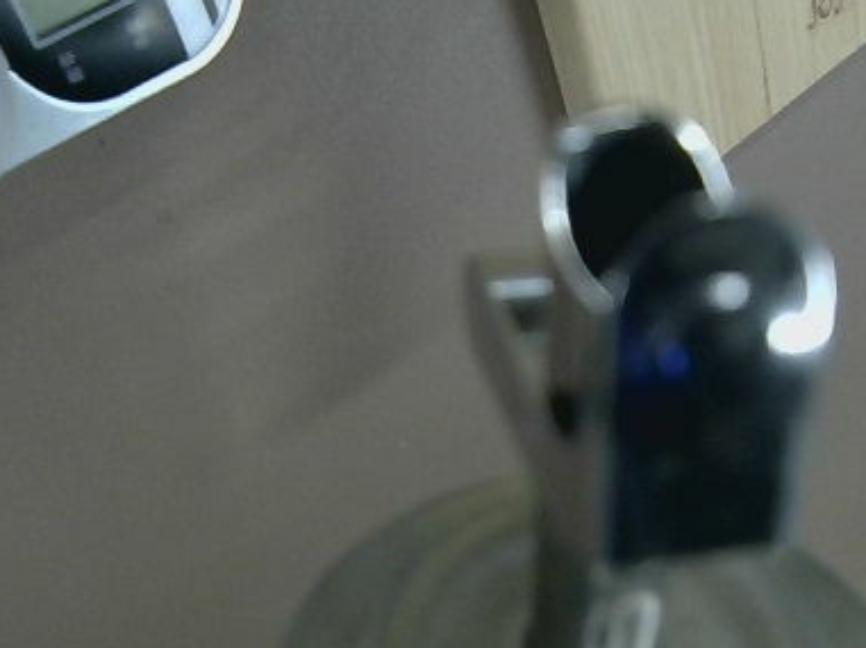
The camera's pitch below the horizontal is 47°.
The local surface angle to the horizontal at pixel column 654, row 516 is 34°.
